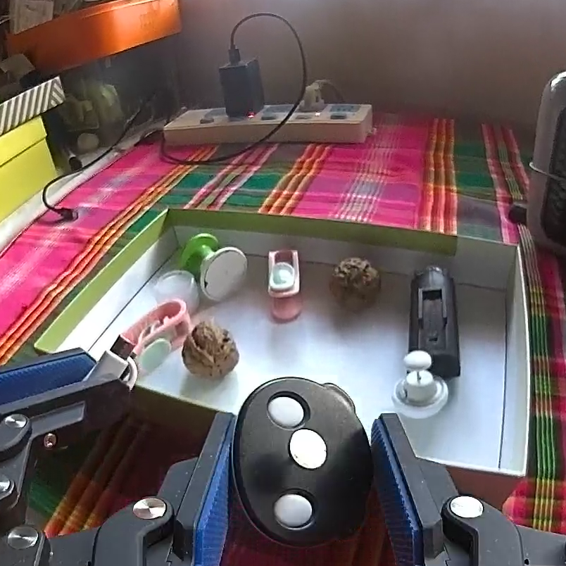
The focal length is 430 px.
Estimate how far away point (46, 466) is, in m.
0.19
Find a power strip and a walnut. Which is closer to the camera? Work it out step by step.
Power strip: at (338, 122), depth ≈ 43.6 cm
Walnut: at (208, 354), depth ≈ 20.6 cm
Depths: 20.6 < 43.6
Answer: walnut
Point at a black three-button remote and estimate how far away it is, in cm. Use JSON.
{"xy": [303, 449], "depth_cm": 10.8}
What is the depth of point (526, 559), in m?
0.07
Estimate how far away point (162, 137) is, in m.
0.55
